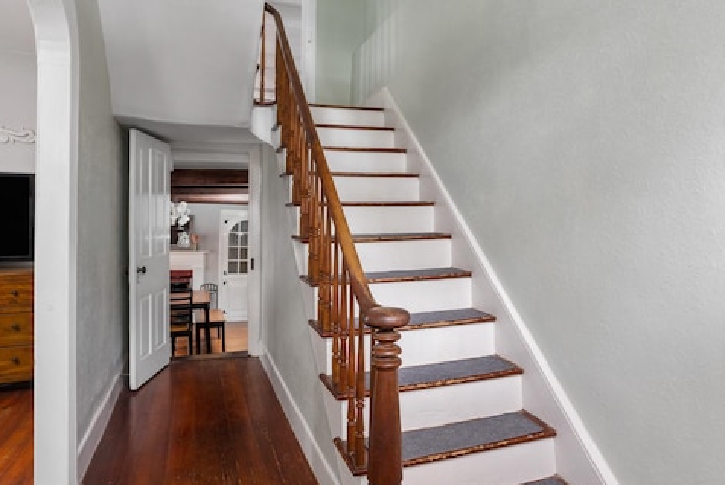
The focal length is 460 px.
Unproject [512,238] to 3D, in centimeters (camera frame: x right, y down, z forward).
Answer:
(75, -2, 226)

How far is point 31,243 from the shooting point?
400 centimetres

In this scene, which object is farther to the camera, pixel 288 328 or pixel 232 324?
pixel 232 324

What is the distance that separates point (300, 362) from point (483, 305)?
45.2 inches

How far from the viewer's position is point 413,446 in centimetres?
182

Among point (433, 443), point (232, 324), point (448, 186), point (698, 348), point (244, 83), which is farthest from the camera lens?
point (232, 324)

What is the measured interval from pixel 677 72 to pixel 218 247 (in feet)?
31.2

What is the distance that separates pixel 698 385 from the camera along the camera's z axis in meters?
1.35

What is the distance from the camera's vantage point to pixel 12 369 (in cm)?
370

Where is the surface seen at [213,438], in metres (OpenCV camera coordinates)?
(-0.91, 1.20, 2.79)

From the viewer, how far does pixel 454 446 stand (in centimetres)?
181

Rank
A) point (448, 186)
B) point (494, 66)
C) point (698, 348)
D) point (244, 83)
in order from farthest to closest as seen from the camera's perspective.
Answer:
point (244, 83) > point (448, 186) > point (494, 66) > point (698, 348)

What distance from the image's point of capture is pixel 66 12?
2.13 m

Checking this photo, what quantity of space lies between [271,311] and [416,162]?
1842mm

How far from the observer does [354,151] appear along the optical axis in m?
3.35

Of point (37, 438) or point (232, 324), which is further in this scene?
point (232, 324)

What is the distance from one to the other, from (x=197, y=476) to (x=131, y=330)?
1.73 meters

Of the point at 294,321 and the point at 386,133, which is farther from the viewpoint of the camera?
the point at 386,133

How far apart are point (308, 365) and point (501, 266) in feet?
3.90

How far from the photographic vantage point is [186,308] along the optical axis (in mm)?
6149

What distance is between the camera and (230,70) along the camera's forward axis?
338cm

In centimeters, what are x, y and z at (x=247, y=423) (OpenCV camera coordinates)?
(-76, 121, 303)

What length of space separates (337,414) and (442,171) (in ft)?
5.66
